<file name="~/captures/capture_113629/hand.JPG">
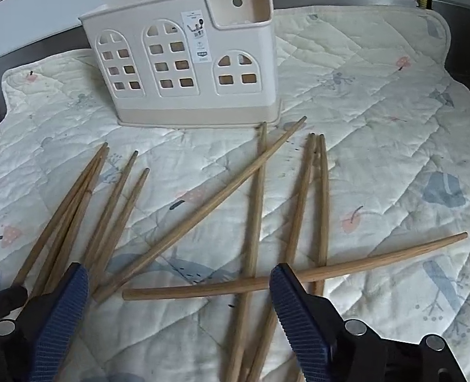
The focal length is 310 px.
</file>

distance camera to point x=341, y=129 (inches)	11.5
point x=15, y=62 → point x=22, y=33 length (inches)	2.3
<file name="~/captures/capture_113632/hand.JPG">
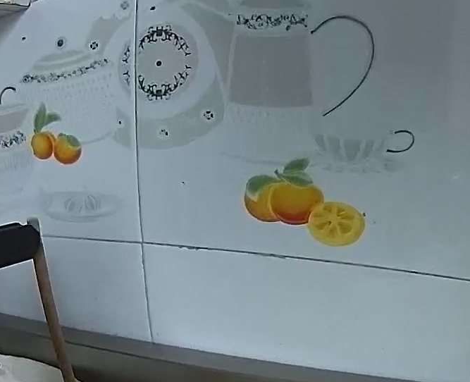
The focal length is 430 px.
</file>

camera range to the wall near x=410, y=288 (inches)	13.4
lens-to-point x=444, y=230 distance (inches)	12.7
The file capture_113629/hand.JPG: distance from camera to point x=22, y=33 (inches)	16.2
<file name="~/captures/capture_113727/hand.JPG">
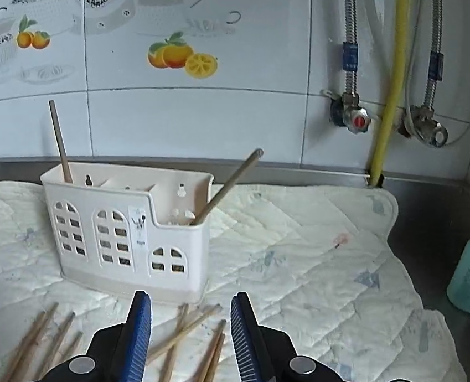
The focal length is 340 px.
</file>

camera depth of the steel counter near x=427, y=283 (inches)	17.7
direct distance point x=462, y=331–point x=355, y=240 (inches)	9.0
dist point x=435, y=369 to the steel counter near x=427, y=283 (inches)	7.1
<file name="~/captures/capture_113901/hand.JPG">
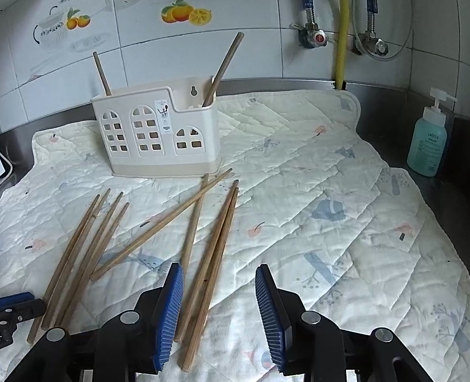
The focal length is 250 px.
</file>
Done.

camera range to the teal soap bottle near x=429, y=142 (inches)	13.6
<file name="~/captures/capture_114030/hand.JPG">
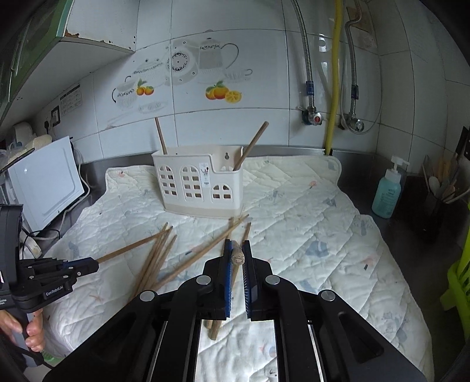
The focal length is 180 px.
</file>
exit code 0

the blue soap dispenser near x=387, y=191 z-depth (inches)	13.1
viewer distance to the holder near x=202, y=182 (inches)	14.1
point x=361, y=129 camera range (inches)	14.6
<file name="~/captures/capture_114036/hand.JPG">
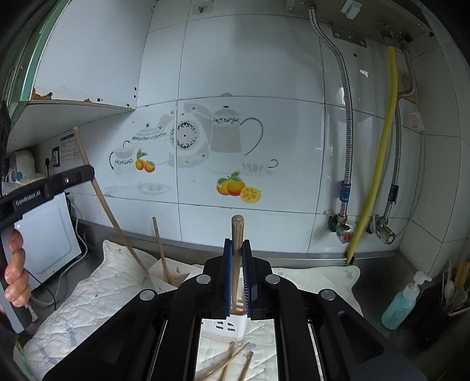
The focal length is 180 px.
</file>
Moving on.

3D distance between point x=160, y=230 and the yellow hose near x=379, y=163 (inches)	22.1
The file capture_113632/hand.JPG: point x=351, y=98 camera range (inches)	12.8
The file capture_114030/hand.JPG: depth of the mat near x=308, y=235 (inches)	12.8
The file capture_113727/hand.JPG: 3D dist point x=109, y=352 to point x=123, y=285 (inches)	12.7
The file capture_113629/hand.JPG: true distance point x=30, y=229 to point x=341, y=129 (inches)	12.4
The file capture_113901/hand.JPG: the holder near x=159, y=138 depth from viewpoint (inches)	13.9
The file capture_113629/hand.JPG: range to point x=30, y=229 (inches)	9.2
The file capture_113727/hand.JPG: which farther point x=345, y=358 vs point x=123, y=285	point x=123, y=285
